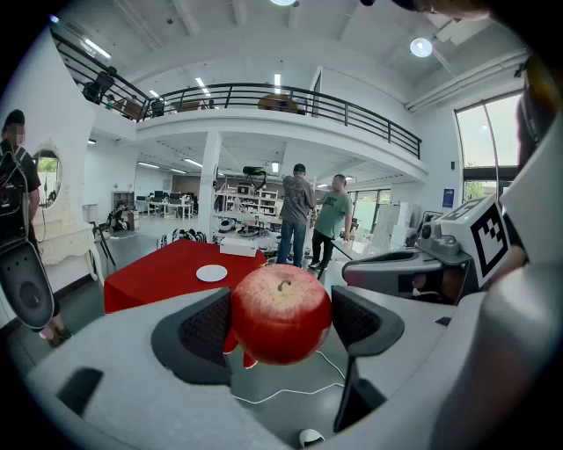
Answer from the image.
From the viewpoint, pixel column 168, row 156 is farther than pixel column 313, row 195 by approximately 2.0 meters.
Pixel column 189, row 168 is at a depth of 5.2 meters.
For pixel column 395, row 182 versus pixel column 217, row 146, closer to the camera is pixel column 217, row 146.
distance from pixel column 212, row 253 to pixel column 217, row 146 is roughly 2.4 meters
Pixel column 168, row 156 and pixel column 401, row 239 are 8.4 meters apart.
